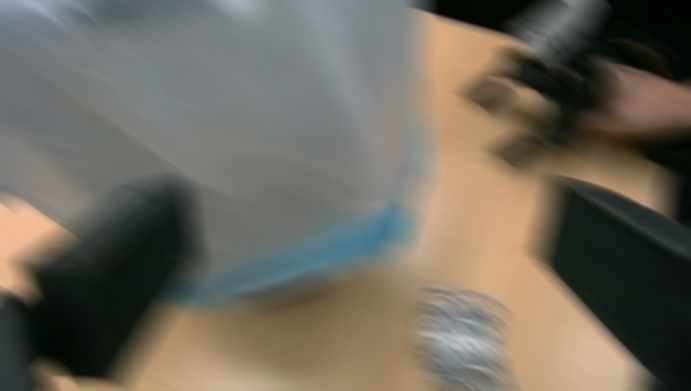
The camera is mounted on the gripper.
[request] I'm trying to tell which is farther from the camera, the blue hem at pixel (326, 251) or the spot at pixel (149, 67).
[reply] The blue hem at pixel (326, 251).
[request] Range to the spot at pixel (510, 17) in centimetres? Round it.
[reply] Around 133 centimeters.
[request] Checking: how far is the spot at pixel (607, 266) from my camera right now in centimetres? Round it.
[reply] Around 7 centimeters.
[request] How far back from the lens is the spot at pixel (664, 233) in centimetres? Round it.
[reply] Around 7 centimeters.
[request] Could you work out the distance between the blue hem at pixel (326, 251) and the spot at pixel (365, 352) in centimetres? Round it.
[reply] Around 15 centimeters.
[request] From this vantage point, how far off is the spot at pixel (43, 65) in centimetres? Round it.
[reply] Around 9 centimeters.
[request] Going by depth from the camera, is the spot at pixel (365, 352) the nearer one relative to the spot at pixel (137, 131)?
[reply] No.
